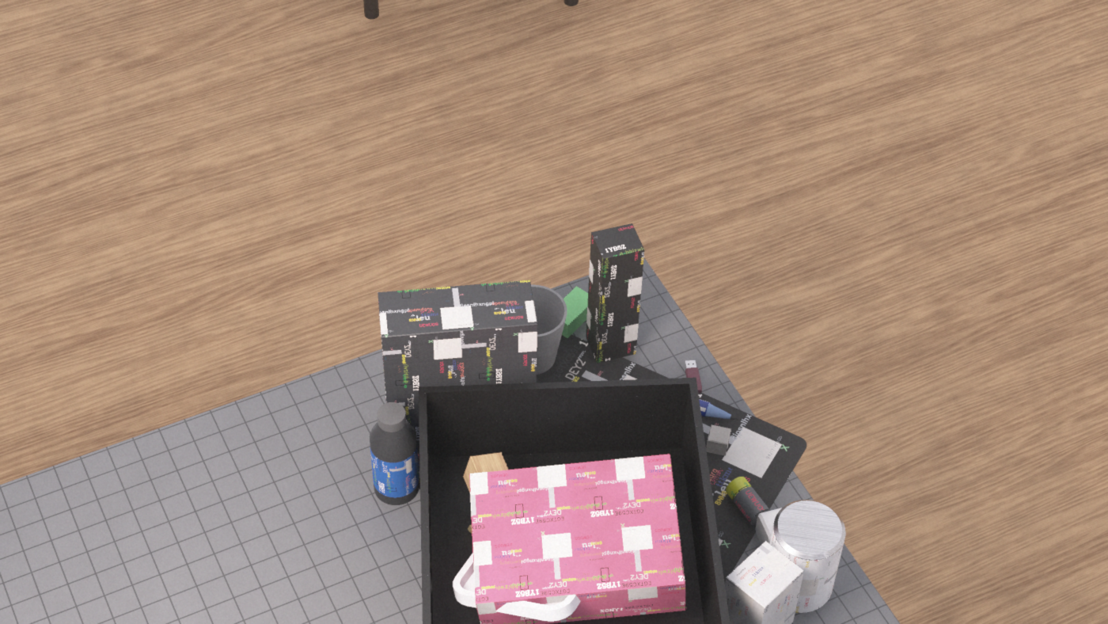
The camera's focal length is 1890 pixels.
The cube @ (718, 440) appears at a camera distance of 2.12 m.
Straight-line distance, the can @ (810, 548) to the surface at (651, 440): 0.27 m.
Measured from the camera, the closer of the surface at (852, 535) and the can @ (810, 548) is the can @ (810, 548).
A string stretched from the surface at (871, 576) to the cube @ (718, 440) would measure 0.77 m.
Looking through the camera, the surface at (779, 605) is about 1.92 m away.
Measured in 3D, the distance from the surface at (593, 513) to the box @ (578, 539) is 0.03 m.
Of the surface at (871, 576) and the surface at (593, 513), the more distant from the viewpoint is the surface at (871, 576).
